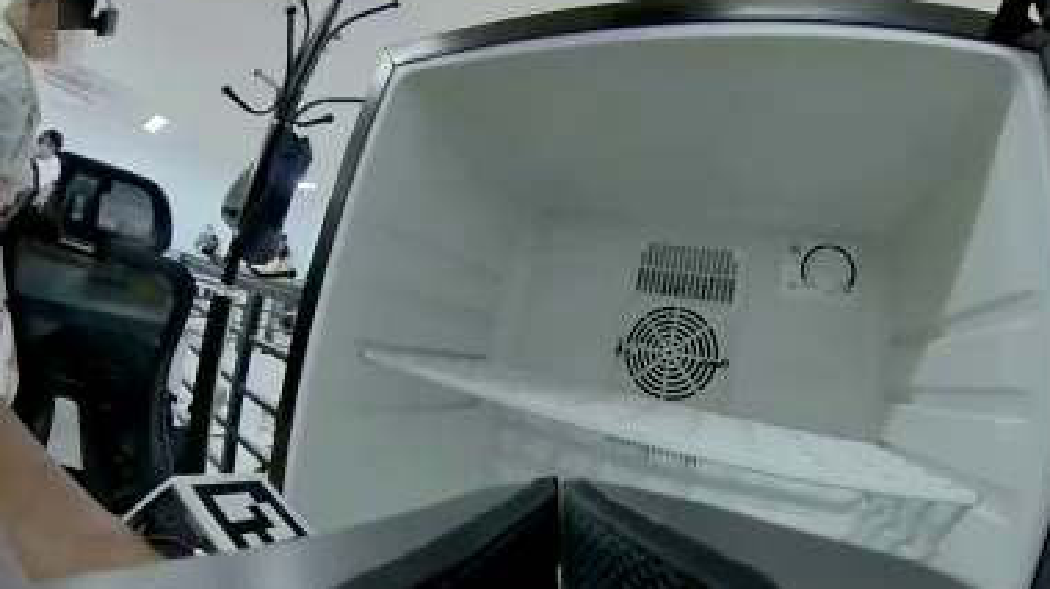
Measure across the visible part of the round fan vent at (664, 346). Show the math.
Actual size ≈ 8.9 cm
Endpoints: (638, 320), (705, 386)
Size in pixels = √((705 − 638)² + (386 − 320)²) = 94 px
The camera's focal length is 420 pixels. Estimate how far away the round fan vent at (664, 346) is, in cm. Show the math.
Distance from the camera = focal length × actual size / size in pixels = 420 × 8.9 / 94 = 39.8 cm
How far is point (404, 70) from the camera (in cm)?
32.3
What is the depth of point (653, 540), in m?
0.072
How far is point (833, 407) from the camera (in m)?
0.318
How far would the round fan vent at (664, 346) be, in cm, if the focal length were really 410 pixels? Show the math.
Distance from the camera = focal length × actual size / size in pixels = 410 × 8.9 / 94 = 38.8 cm
